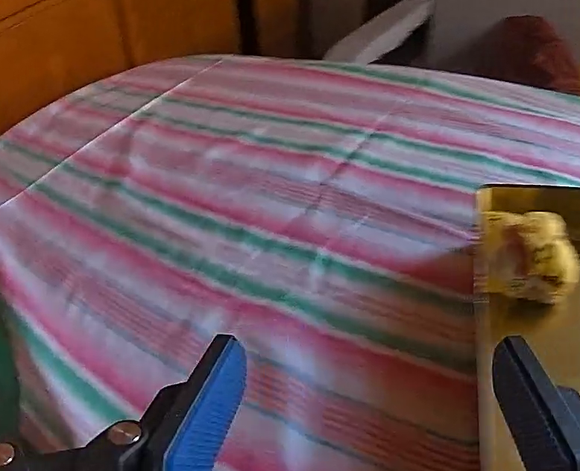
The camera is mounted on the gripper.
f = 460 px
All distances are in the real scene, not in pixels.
**Next, the distance between point [559, 19] and point [555, 9].**
2.3 cm

**How far back is point [559, 19] relative to point [443, 109], as seen by the camera?**
29.2 cm

**Point [557, 102] or point [555, 9], farther from camera?**
point [555, 9]

**does point [127, 250] sit closer to the lens than point [422, 48] does**
yes

**What is the depth value of point [200, 35]?**
103.6 cm

**Give the 3D distance separating point [557, 102] and point [200, 35].**
85.2 cm

